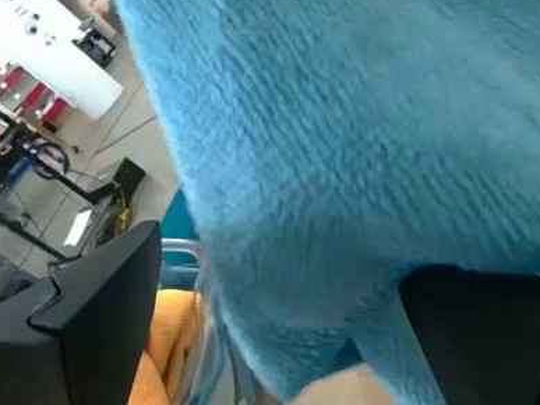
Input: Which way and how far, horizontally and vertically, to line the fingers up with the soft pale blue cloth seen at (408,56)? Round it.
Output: right: 2 cm and up: 4 cm
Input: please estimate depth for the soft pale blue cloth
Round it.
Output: 8 cm
